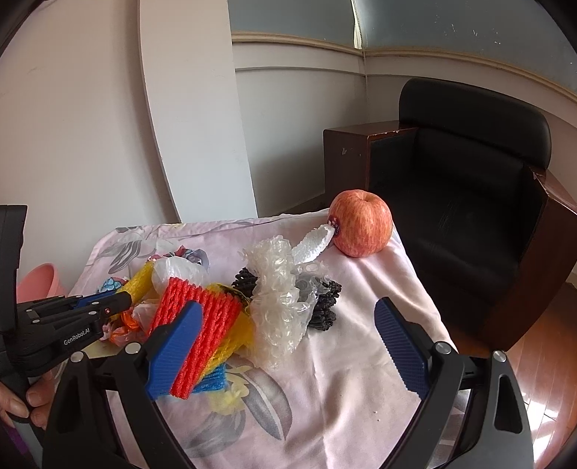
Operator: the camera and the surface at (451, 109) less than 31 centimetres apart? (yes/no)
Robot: no
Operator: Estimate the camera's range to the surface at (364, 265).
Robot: 25.9 centimetres
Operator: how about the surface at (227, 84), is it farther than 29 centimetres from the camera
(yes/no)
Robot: yes
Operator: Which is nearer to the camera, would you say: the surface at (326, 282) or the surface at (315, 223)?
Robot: the surface at (326, 282)
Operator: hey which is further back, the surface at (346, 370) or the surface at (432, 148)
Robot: the surface at (432, 148)
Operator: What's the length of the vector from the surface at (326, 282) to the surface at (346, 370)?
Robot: 7.9 centimetres
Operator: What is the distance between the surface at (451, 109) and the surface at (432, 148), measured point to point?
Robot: 22.8 centimetres
